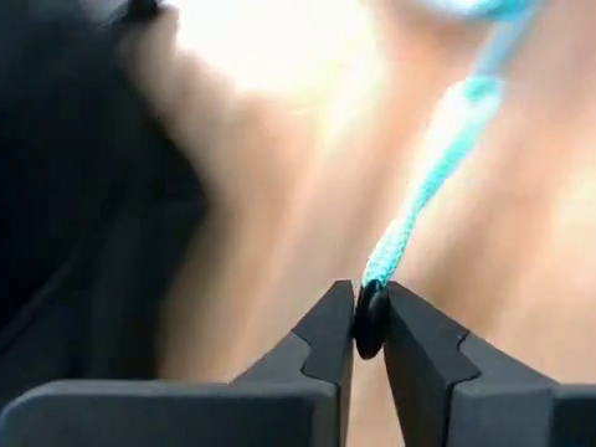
Tell me the distance between the camera and the spot at (533, 210). No need to be exact. Reply in plain English. -> In camera coordinates, the spot at (533, 210) has a depth of 13 centimetres.
What's the range from the camera to the spot at (587, 242)? No need to be exact. Reply in plain English. -> Looking through the camera, the spot at (587, 242) is about 13 centimetres away.
Estimate depth: the spot at (289, 158). No need to be exact. Reply in plain English. -> Relative to the camera, the spot at (289, 158) sits at a depth of 18 centimetres.
Report the depth value at the spot at (581, 232). No need to be exact. Reply in plain English. -> From the lens, the spot at (581, 232) is about 13 centimetres away.
The spot at (405, 188) nearer to the lens than the spot at (502, 347)? Yes or no? -> no
